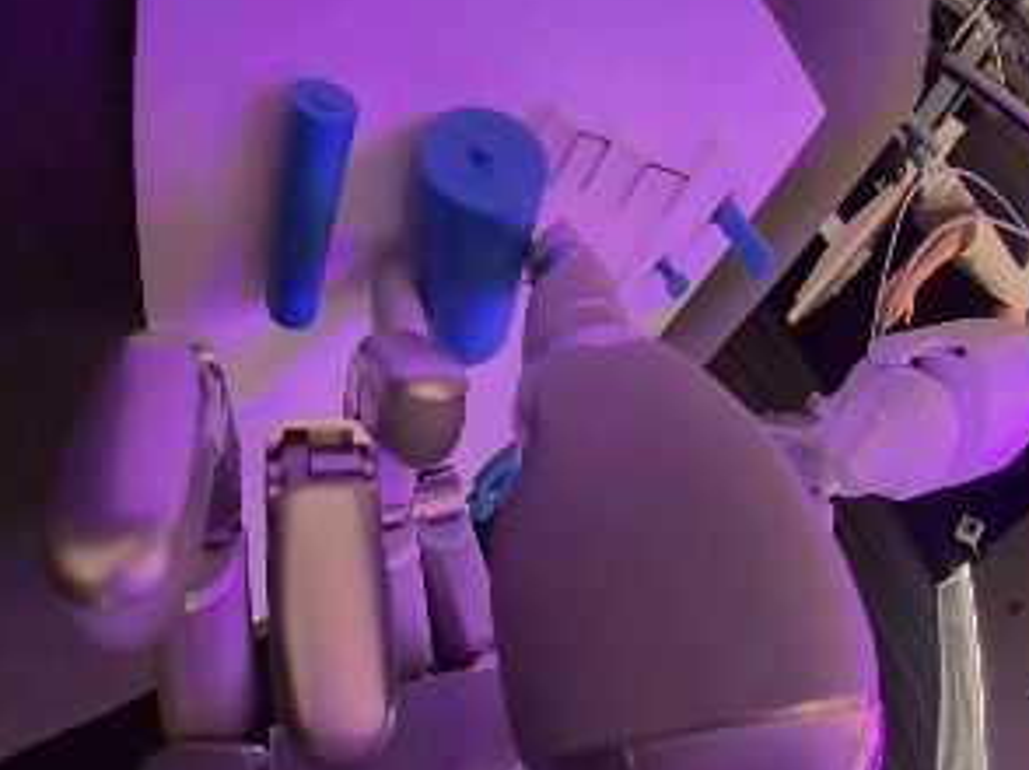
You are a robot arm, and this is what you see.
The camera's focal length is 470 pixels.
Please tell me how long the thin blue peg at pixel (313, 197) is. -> 50mm
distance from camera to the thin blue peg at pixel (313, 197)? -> 91mm
